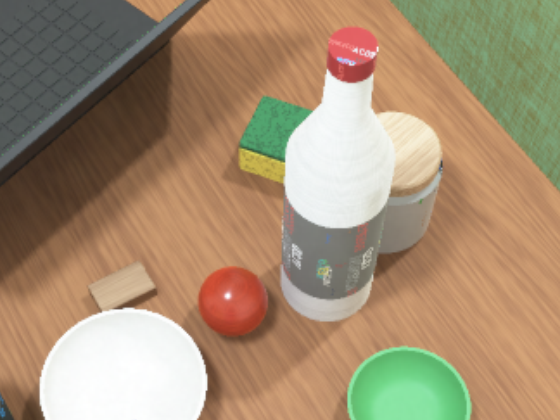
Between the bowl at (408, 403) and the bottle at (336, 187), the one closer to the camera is the bottle.
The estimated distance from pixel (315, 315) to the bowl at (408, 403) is 0.103 metres.
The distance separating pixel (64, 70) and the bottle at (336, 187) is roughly 0.391 metres.
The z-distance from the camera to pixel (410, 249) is 0.932 metres.
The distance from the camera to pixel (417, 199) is 0.861 metres.
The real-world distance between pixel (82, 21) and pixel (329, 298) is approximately 0.392 metres.
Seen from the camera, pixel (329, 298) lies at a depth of 0.858 metres.
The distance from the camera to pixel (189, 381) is 0.845 metres.
